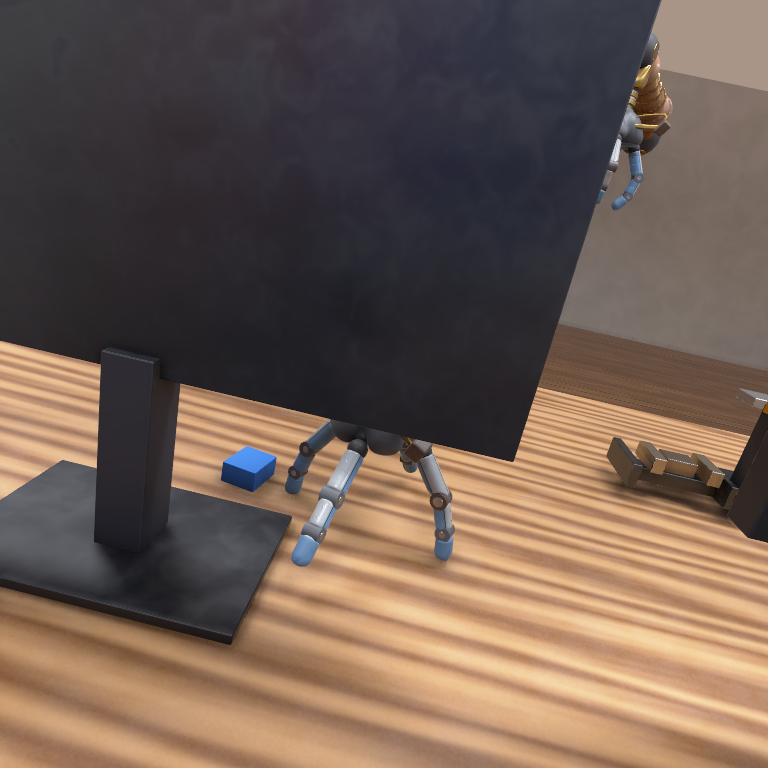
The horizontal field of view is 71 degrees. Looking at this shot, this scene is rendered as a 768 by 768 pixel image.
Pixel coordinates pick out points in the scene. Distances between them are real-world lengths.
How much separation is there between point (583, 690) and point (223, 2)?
666 millimetres

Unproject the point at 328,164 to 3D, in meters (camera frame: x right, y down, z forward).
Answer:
(-0.044, -0.174, 0.424)

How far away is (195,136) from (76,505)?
41.9 centimetres

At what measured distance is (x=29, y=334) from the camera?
0.497 meters

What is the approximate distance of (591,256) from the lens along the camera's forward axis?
751.5 cm

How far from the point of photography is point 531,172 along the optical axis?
1.348ft

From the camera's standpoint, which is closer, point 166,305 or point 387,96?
point 387,96

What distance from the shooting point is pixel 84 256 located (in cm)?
46.8

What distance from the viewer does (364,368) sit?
1.550 ft

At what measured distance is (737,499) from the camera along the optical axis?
463 millimetres

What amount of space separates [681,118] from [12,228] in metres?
8.329

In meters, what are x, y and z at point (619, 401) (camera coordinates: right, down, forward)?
(1.960, 0.146, 4.456)

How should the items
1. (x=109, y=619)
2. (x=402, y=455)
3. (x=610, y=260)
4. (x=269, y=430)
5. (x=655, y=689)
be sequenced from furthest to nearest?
(x=610, y=260) → (x=269, y=430) → (x=402, y=455) → (x=655, y=689) → (x=109, y=619)

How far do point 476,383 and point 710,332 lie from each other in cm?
856.1

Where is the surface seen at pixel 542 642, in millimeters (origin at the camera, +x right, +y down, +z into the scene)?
(167, 272, 563)

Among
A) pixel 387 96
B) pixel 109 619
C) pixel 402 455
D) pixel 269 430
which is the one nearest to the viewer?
pixel 387 96

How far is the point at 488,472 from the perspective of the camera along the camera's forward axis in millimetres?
921

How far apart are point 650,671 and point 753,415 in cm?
543.7

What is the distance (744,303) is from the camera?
24.575 ft

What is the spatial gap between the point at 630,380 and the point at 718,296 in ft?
11.057

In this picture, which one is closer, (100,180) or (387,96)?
(387,96)

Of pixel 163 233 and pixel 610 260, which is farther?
pixel 610 260

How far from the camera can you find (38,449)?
2.310 feet
